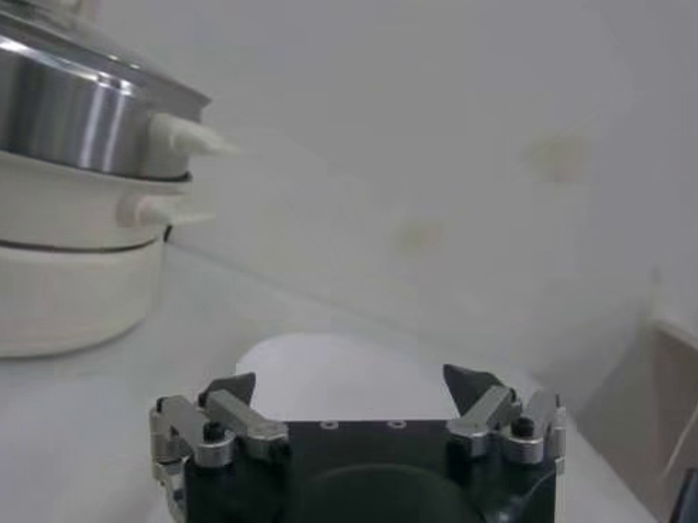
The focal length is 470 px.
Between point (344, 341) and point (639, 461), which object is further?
point (639, 461)

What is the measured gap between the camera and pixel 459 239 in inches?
27.85

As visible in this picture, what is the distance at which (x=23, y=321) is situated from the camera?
0.310 meters

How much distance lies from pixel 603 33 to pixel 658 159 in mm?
195

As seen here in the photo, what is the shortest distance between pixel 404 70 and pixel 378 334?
373mm

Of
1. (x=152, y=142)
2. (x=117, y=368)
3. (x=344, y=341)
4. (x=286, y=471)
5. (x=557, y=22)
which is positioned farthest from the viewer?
(x=557, y=22)

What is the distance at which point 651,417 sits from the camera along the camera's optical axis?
0.761 meters

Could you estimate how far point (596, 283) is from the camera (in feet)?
2.367

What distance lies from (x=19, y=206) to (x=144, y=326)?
7.58 inches

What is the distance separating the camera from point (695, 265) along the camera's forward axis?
718mm

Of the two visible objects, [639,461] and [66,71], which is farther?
[639,461]

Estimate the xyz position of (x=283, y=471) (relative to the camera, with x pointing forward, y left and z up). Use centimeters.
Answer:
(13.9, 2.0, -6.3)

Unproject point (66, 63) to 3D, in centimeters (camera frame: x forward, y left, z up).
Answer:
(27.2, 16.8, 11.8)

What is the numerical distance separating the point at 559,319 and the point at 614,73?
0.360 m

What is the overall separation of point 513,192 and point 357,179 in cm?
22.9

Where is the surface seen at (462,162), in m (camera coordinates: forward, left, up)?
(0.687, -0.164, 0.142)

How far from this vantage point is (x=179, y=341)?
0.442 m

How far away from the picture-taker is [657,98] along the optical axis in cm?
67.4

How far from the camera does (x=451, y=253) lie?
2.334ft

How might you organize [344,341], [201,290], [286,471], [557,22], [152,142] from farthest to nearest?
[557,22]
[201,290]
[344,341]
[152,142]
[286,471]

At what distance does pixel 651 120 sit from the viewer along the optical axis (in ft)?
2.228

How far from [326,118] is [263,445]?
595 millimetres
